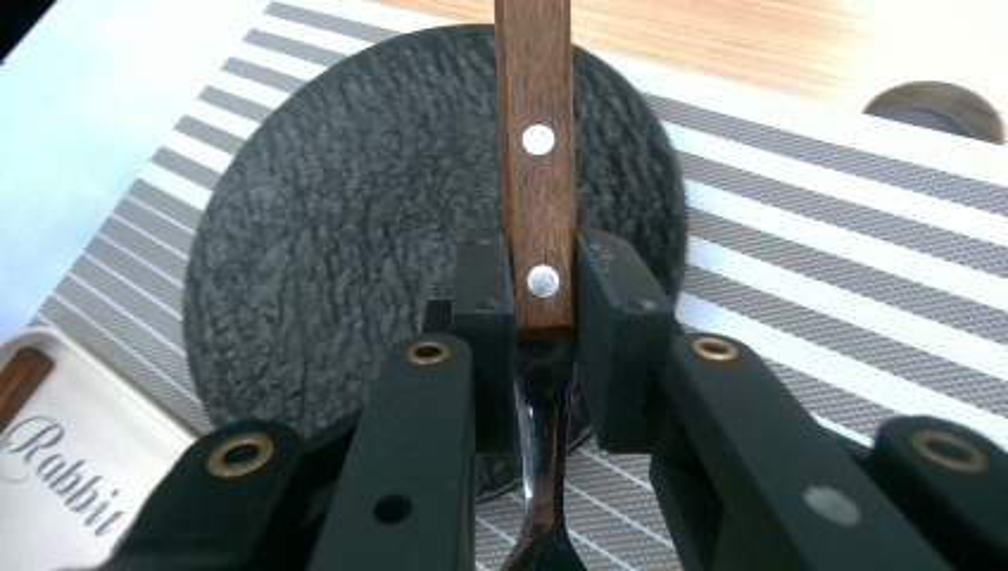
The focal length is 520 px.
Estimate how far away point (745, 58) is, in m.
0.246
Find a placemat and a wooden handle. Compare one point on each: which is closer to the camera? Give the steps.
Placemat: pixel (849, 260), depth: about 18.1 cm
Wooden handle: pixel (550, 105), depth: about 8.8 cm
Compare the depths: 8.8 < 18.1
Closer: wooden handle
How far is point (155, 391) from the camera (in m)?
0.235
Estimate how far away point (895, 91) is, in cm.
22.2
